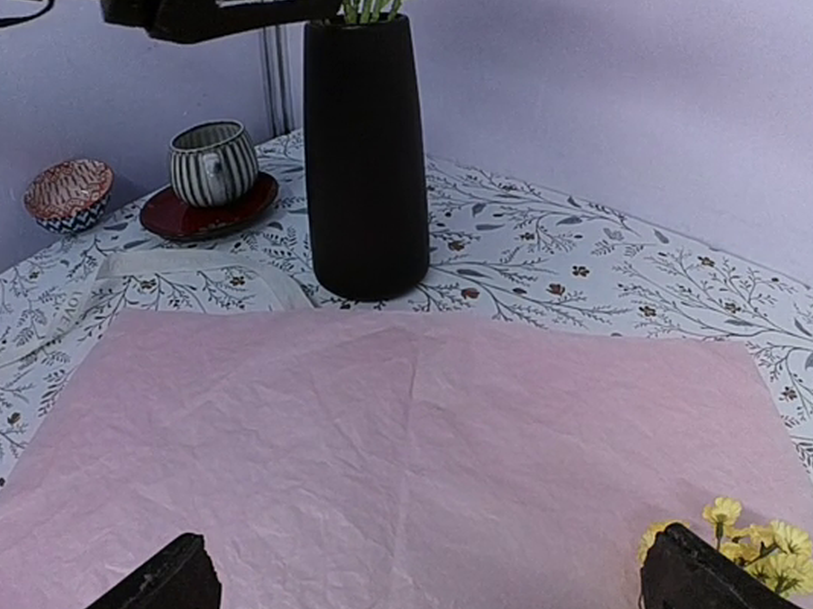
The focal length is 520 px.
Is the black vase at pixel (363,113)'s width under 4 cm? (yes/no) no
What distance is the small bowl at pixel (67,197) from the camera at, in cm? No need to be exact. 54 cm
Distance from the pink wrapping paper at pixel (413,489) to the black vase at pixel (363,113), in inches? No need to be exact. 9 in
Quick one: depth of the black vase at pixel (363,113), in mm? 325 mm
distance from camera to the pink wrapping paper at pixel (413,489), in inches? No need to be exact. 11 in
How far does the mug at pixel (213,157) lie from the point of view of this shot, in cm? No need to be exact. 47 cm
